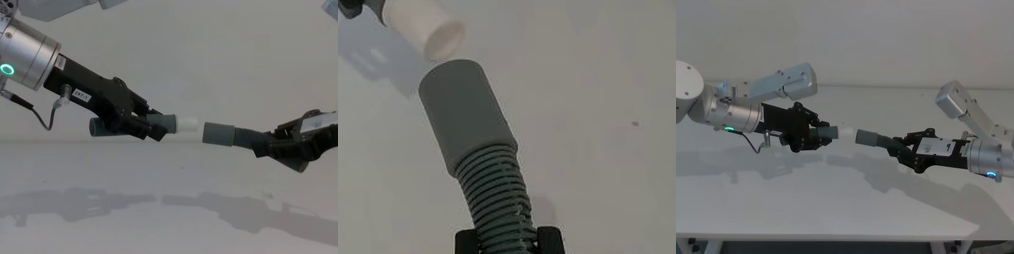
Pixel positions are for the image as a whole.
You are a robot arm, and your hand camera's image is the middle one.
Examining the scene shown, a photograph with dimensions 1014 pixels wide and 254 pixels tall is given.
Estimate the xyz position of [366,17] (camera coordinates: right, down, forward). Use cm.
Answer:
(-11.6, -9.0, 39.4)

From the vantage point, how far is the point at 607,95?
1.254 feet

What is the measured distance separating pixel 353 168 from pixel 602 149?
176 mm

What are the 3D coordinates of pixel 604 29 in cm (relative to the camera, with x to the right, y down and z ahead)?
(8.6, -8.5, 42.7)

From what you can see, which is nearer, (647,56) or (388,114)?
(388,114)

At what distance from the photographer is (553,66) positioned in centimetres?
39.3

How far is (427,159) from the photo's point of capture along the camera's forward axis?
0.33 m

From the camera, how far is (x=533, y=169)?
0.33 m

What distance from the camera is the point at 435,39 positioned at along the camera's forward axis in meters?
0.19

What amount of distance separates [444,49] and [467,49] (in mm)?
193

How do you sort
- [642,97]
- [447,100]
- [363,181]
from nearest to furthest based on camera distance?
[447,100]
[363,181]
[642,97]

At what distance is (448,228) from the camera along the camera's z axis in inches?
11.78

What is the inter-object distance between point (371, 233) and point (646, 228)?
17.9 cm

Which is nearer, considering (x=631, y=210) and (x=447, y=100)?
(x=447, y=100)

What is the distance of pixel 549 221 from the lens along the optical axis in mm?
312

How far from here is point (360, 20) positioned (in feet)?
1.29

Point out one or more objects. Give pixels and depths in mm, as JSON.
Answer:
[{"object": "sleeve", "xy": [424, 20], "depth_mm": 191}]

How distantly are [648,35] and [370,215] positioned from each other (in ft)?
0.93
